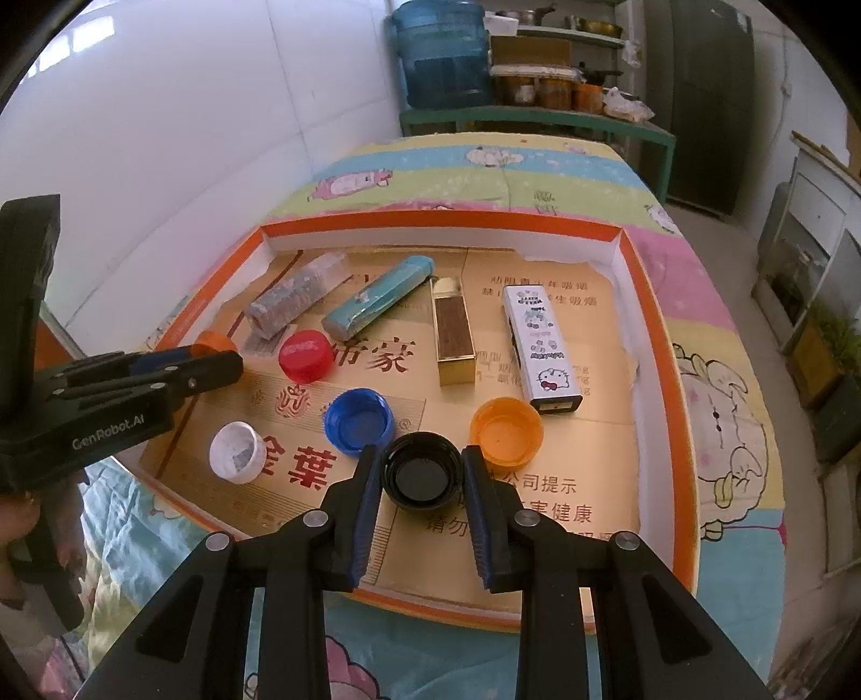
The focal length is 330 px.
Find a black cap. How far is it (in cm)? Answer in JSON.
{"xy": [421, 478], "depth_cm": 11.8}
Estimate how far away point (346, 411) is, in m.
0.15
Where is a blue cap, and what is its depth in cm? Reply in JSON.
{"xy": [358, 421], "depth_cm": 14.7}
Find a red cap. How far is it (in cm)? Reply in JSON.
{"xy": [305, 357], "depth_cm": 16.4}
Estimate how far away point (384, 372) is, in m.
0.17
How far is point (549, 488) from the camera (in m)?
0.12
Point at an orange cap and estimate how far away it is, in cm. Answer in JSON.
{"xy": [506, 432], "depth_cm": 13.3}
